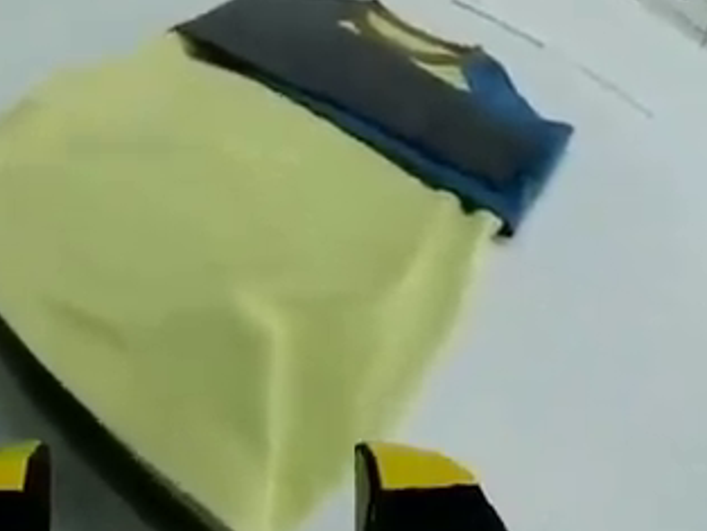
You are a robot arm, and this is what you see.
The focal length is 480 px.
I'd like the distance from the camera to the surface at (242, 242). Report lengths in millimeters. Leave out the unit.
253
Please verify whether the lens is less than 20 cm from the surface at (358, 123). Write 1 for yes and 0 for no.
0
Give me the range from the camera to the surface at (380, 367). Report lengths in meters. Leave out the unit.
0.225
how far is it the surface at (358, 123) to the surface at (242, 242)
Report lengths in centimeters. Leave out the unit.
13.5
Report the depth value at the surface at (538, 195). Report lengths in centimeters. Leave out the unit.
32.9
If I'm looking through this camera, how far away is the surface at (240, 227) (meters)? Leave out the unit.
0.259
